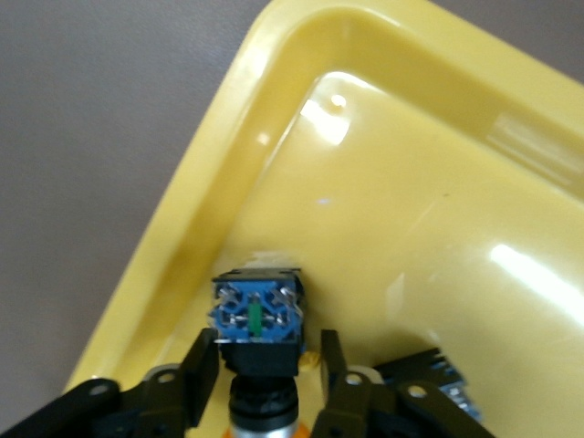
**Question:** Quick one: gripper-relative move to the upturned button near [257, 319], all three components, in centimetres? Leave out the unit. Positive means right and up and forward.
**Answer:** -0.3, 2.5, -2.7

